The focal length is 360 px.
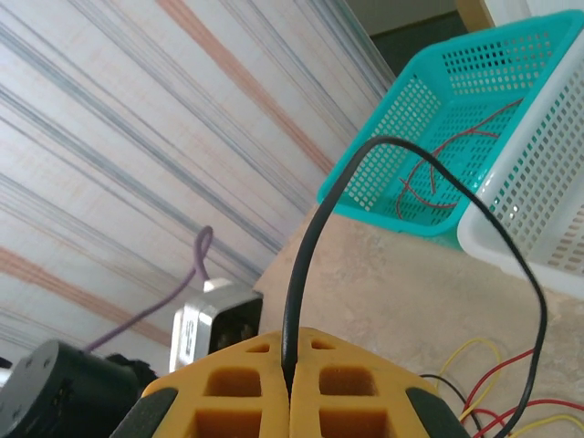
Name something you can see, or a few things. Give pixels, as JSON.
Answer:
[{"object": "black cable", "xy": [299, 275]}]

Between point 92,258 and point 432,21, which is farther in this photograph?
point 432,21

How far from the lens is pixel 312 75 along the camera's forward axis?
78.4cm

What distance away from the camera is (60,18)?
1.841ft

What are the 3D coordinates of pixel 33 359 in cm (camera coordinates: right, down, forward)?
(-16.2, 9.0, 22.5)

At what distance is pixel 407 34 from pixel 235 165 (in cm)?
265.6

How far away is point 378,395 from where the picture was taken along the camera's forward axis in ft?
0.206

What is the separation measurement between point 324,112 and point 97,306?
622 mm

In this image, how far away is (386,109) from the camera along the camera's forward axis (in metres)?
0.621

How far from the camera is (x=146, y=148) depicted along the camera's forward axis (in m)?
0.665

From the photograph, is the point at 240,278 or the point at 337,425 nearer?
the point at 337,425

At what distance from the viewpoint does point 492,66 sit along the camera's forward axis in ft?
1.847

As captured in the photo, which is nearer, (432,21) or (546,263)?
(546,263)

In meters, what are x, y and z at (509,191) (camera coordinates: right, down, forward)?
(0.235, -0.027, 0.381)

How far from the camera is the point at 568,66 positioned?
0.402 metres

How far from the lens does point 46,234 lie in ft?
2.039

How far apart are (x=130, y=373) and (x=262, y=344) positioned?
20.7 centimetres

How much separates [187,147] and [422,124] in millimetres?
444
